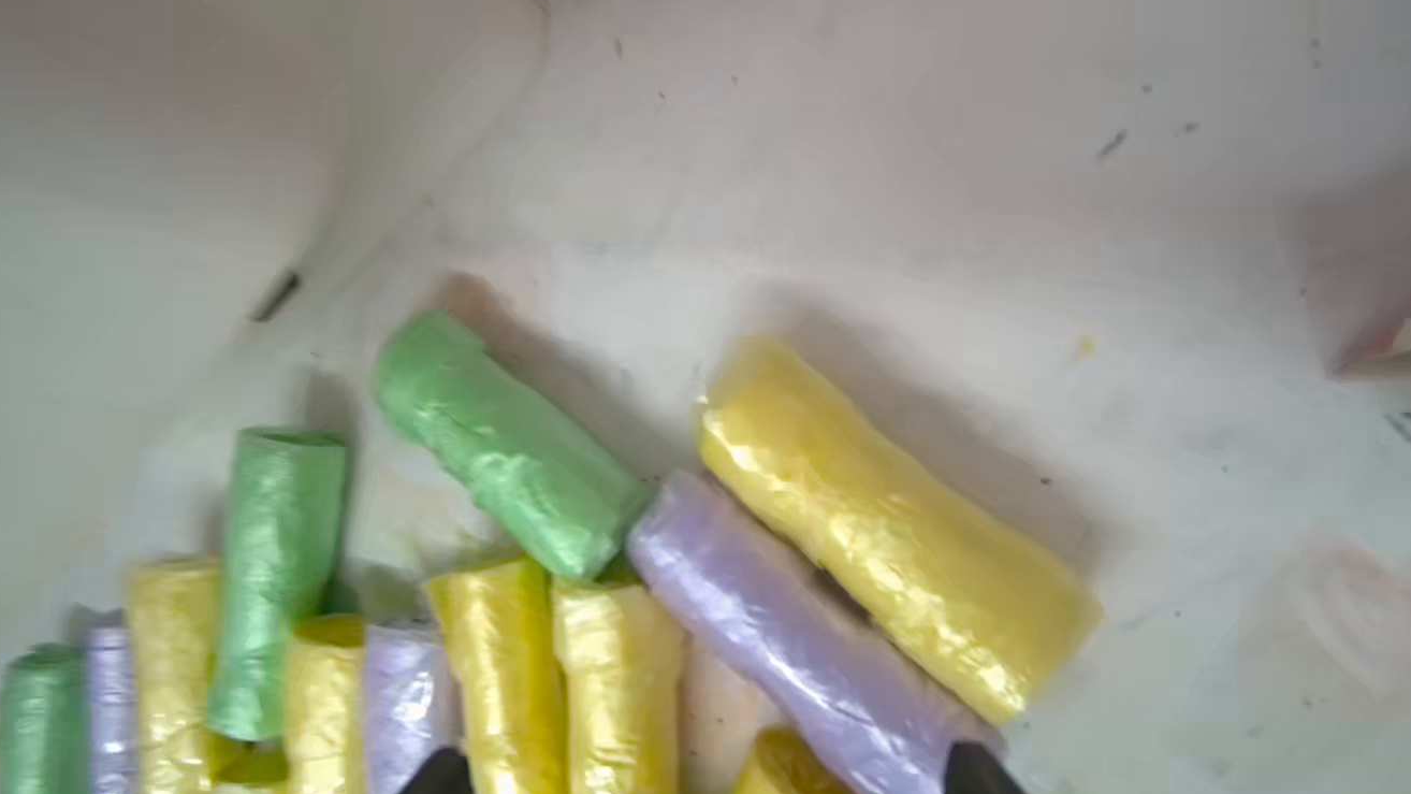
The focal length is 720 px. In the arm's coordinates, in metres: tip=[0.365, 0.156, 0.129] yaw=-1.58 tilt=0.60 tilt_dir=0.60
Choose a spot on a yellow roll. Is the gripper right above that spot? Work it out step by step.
Yellow roll: pixel (897, 516)
Spot straight below the gripper: (850, 581)
Offset right in the image ≈ 0.012 m
Offset up in the image ≈ 0.016 m
Image right, in the arm's axes = (cos(yaw), sin(yaw)) = (cos(-1.58), sin(-1.58)) = (-0.009, -1.000)
Image up, in the arm's axes = (-sin(yaw), cos(yaw)) = (1.000, -0.009)
Move = offset right · image right + offset up · image up = 0.012 · (-0.009, -1.000) + 0.016 · (1.000, -0.009) = (0.016, -0.012) m
New position = tip + move = (0.365, 0.156) + (0.016, -0.012) = (0.381, 0.144) m
Distance to move = √(0.016² + (-0.012)²) = 0.02000 m
Lined up (within 0.02 m)? 0.02000 ≥ 0.02, so no
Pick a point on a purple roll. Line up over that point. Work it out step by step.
Purple roll: pixel (795, 662)
Spot straight below the gripper: (850, 581)
Offset right in the image ≈ -0.015 m
Offset up in the image ≈ -0.021 m
Image right, in the arm's axes = (cos(yaw), sin(yaw)) = (cos(-1.58), sin(-1.58)) = (-0.009, -1.000)
Image up, in the arm's axes = (-sin(yaw), cos(yaw)) = (1.000, -0.009)
Move = offset right · image right + offset up · image up = -0.015 · (-0.009, -1.000) + (-0.021) · (1.000, -0.009) = (-0.021, 0.015) m
New position = tip + move = (0.365, 0.156) + (-0.021, 0.015) = (0.344, 0.171) m
Distance to move = √((-0.021)² + 0.015²) = 0.026 m
Already lined up (within 0.02 m)? 0.026 ≥ 0.02, so no
